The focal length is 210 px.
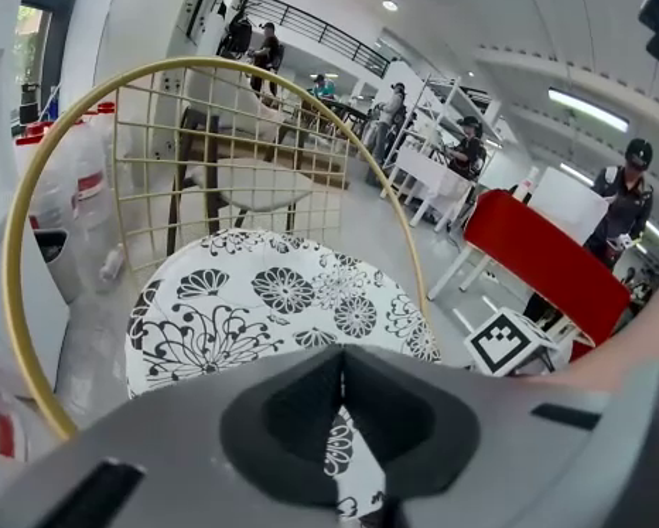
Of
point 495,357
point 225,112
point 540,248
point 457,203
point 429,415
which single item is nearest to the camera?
point 429,415

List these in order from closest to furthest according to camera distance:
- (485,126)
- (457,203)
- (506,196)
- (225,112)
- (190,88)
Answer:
(190,88) < (225,112) < (506,196) < (457,203) < (485,126)

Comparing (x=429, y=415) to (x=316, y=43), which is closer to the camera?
(x=429, y=415)

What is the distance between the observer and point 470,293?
5.225ft

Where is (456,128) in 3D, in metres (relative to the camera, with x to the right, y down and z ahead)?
(1.914, -2.036, 2.541)

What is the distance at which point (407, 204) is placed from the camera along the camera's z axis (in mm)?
3069

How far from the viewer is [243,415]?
7.0cm

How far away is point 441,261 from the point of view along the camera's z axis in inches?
74.33

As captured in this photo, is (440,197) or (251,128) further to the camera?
(440,197)

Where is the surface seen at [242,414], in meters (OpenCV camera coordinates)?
(-0.033, 0.057, 0.071)

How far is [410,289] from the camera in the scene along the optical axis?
133.1 cm

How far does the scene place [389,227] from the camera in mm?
2039

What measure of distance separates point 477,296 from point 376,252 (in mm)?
994

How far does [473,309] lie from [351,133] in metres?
1.60

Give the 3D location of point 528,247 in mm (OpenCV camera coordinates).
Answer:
(957, -60, 795)

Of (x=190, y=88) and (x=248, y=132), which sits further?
(x=248, y=132)

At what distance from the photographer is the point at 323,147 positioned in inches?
107.59

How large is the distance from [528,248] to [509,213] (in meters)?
0.20

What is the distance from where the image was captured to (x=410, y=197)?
9.943 feet

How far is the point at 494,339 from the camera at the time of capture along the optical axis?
188mm

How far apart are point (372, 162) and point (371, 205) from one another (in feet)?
6.65

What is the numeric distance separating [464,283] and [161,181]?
7.857 ft

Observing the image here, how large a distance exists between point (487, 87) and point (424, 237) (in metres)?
3.71
